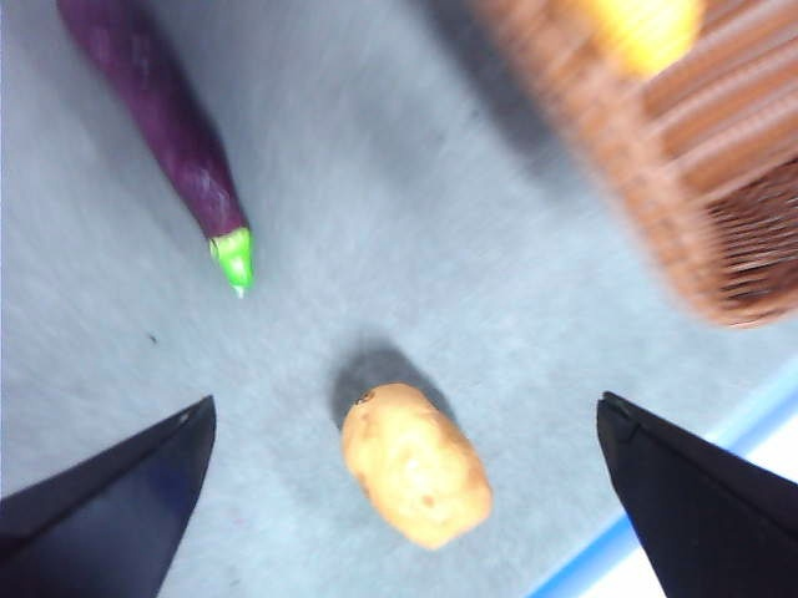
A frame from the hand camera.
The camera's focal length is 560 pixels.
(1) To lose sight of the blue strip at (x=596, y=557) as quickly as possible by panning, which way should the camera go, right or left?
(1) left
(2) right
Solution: (1)
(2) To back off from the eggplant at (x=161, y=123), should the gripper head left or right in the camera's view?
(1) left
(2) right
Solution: (2)
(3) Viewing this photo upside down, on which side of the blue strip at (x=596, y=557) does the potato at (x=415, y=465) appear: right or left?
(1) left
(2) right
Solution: (2)
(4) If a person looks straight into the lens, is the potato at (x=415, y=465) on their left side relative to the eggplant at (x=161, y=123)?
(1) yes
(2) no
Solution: (1)
